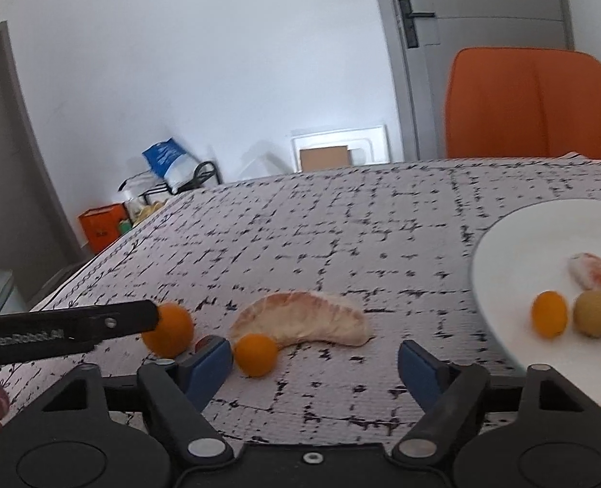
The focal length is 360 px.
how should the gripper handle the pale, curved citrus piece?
close on it gently across its narrow side, since it looks soft and could get squashed.
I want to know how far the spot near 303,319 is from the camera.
About 0.215 metres from the camera.
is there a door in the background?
yes, there's a grey door with a dark handle at the back.
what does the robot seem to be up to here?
it looks like it's picking up pieces of fruit from the table, probably to put them with the others on the dish.
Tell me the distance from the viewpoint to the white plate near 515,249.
Depth: 0.201 metres.
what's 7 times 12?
7 times 12 is 84.
